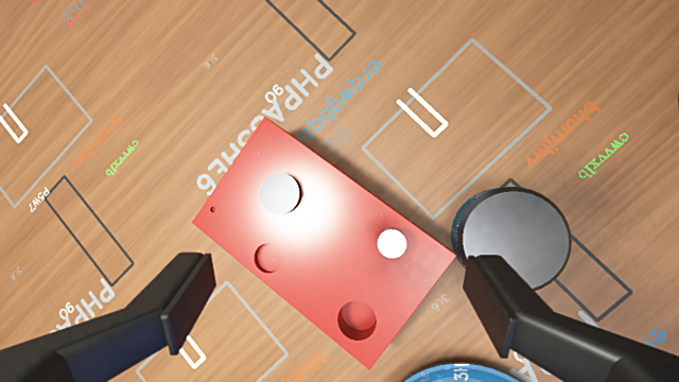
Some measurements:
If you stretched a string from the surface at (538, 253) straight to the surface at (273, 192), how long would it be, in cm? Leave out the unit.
21.1
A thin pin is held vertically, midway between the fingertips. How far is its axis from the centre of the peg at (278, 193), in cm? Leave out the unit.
7.7
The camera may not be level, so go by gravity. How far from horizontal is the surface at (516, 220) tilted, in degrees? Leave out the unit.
0
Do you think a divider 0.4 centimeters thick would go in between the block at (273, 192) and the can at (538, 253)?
yes
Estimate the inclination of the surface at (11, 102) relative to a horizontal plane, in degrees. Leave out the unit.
0
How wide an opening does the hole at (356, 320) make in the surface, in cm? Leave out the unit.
3.0
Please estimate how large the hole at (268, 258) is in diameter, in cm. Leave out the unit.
2.4
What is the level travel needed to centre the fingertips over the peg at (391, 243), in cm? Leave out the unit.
1.7
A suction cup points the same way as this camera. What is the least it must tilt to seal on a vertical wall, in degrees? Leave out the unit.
80
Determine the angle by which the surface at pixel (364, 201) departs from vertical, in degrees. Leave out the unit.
90
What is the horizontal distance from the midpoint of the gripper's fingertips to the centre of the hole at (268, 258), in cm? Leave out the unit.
8.6
